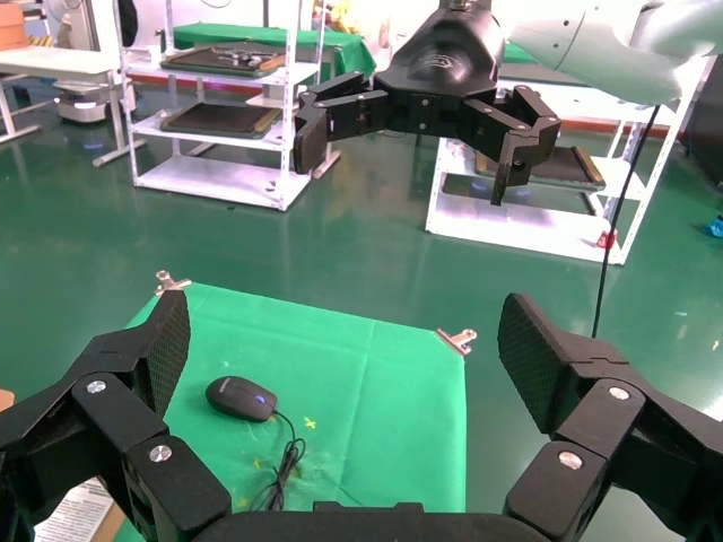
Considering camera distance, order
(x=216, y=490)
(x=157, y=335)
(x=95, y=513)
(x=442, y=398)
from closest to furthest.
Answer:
(x=216, y=490) < (x=157, y=335) < (x=95, y=513) < (x=442, y=398)

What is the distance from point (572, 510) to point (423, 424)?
0.659 m

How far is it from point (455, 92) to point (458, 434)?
526 mm

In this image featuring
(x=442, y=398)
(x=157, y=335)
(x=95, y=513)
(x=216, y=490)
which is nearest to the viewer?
(x=216, y=490)

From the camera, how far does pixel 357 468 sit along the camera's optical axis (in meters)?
0.636

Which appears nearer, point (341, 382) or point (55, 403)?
point (55, 403)

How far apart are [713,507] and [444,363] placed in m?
0.736

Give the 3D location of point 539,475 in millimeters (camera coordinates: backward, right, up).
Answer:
(-85, 30, -34)

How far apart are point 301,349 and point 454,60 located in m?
0.578

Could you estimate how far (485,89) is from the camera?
31.2 cm

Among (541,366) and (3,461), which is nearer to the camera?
(3,461)

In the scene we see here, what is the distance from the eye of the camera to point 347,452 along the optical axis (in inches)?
25.81

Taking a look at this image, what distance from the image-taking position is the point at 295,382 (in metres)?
0.745

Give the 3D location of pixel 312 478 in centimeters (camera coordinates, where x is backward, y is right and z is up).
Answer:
(-61.6, -6.3, -26.3)

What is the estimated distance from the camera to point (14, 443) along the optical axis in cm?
8.5

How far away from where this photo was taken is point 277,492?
58.8 centimetres

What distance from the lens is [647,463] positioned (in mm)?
105

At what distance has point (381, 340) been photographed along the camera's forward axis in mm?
847

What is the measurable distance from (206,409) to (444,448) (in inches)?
13.28

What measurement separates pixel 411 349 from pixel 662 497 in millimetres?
734

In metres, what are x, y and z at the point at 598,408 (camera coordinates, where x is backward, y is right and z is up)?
(-0.104, 0.048, -0.028)

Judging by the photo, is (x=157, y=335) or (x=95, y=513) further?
(x=95, y=513)

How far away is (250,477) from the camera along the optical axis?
60.5 centimetres
